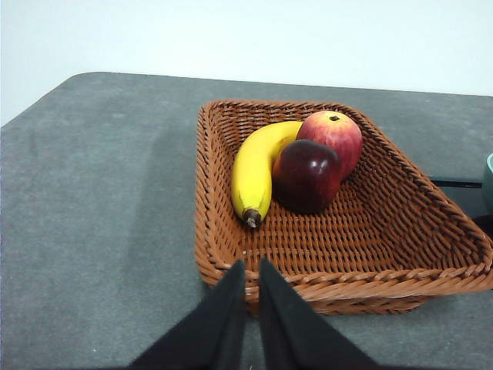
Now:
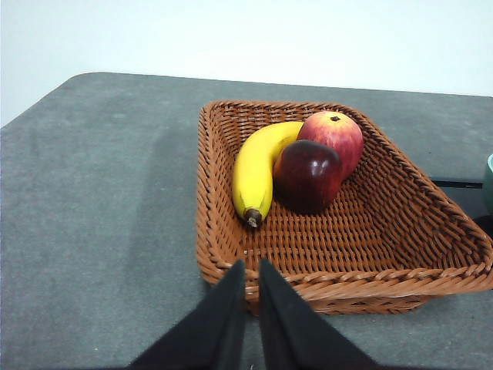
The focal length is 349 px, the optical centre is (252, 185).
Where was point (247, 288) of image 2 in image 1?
[246, 289]
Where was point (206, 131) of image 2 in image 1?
[204, 131]
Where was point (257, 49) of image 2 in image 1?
[256, 49]
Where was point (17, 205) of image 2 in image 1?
[15, 205]
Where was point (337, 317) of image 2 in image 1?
[337, 318]
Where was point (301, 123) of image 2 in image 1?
[300, 123]
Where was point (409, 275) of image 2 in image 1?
[408, 275]
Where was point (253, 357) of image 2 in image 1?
[252, 357]
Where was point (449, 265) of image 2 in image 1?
[448, 265]
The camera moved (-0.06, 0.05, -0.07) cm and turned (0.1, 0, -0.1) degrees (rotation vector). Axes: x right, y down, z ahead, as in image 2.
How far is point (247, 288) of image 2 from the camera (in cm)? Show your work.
Match in image 1: (246, 289)
Lens distortion: small
With the camera's turn undone = (246, 289) rotated by (-0.1, 0, 0.1) degrees = (246, 290)
Shift in y = 290 − 288 = 2 px, too small to triangulate
Estimated depth ≈ 18.7 cm
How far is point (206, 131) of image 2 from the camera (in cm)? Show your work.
Match in image 1: (204, 131)
Lens distortion: small
With the camera's turn undone = (204, 131) rotated by (-0.1, 0, 0.1) degrees = (204, 132)
Shift in x = 204 − 206 = -2 px, too small to triangulate
Estimated depth ≈ 34.9 cm
